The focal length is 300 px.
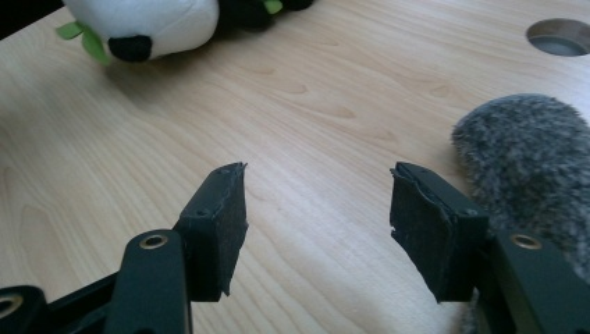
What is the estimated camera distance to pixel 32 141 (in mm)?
280

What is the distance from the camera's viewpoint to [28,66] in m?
0.358

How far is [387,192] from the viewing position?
19.2 cm

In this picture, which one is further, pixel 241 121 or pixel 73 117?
pixel 73 117

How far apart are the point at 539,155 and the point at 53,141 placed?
14.17 inches

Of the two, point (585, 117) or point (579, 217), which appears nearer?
point (579, 217)

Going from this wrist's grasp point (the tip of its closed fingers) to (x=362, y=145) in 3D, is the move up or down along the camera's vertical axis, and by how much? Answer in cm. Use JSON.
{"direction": "up", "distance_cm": 2.4}

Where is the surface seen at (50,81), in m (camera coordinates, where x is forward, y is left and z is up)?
(0.332, 0.269, 0.096)

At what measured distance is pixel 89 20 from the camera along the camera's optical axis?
0.808ft

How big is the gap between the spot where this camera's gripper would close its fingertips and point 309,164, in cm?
10.1

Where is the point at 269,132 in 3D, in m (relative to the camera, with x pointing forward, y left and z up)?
(0.235, 0.019, 0.027)

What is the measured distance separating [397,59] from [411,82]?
3.1 cm

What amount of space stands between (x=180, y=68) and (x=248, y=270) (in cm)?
22.0

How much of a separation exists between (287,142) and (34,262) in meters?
0.195

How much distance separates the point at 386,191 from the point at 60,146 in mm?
281

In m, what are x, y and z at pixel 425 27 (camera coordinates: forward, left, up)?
(0.276, -0.121, 0.130)

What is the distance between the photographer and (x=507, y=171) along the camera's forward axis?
0.481 feet

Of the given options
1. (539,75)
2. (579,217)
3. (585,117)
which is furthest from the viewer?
(539,75)

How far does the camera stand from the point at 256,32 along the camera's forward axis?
1.033ft

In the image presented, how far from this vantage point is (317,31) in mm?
299

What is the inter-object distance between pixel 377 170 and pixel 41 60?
0.414 meters

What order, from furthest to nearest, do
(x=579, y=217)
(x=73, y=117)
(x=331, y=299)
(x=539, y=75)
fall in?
(x=73, y=117) → (x=539, y=75) → (x=331, y=299) → (x=579, y=217)

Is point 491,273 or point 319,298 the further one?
point 319,298

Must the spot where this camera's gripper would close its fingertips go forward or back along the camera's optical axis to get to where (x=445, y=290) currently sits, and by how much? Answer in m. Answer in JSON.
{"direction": "back", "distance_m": 0.037}

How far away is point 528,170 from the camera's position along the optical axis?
138 millimetres

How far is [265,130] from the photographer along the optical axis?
0.238 m

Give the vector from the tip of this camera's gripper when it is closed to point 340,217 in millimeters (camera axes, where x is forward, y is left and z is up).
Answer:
(75, -20, -23)
